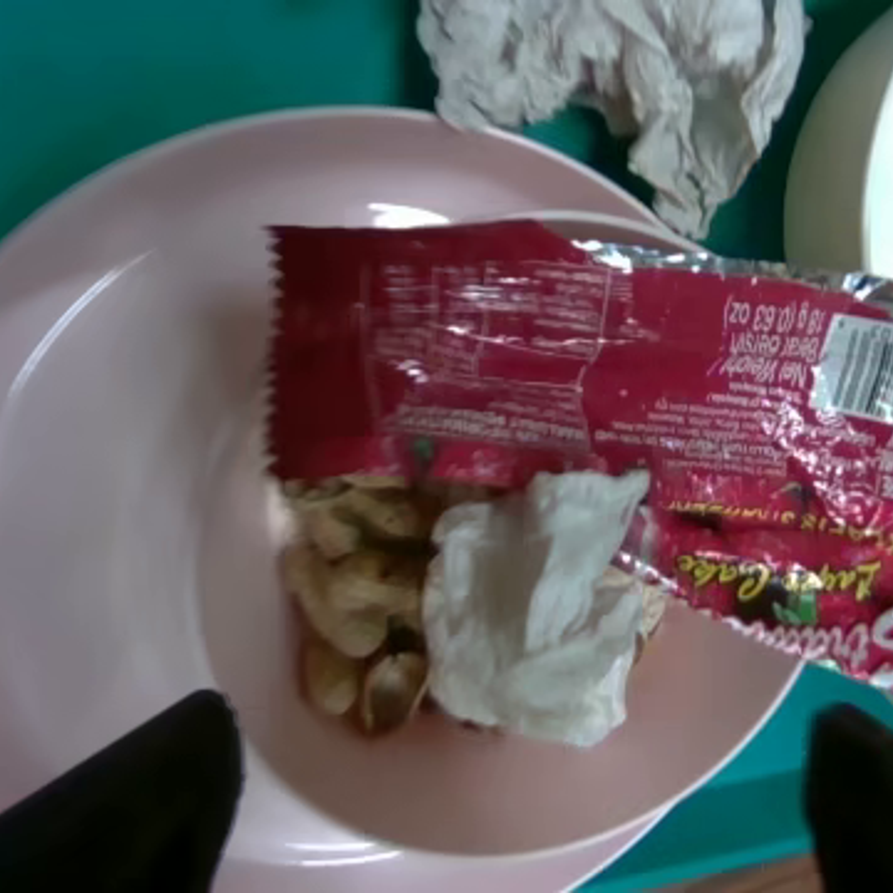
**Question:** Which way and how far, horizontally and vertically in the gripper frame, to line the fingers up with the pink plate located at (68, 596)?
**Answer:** Left 3.5 inches, down 0.9 inches

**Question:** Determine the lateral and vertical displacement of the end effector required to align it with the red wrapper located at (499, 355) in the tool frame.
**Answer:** Left 0.1 inches, up 1.3 inches

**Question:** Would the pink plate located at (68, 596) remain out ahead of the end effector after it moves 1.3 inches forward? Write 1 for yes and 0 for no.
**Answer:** 1

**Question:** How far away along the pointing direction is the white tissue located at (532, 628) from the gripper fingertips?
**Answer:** About 1.1 inches

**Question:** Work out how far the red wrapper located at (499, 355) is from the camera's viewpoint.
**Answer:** About 4.6 inches

